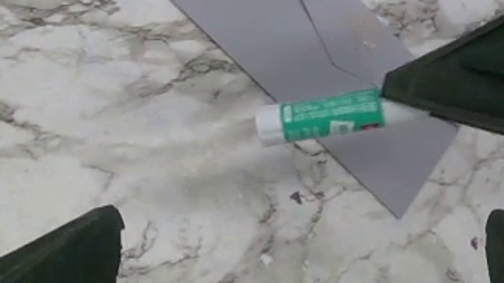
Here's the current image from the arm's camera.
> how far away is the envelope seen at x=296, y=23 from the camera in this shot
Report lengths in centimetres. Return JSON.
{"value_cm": 43.1}
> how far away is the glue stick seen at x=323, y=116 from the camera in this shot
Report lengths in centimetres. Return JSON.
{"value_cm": 28.1}
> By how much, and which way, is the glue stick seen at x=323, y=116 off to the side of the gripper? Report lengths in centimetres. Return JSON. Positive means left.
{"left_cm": -0.3}
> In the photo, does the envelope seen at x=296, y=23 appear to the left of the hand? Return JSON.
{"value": true}
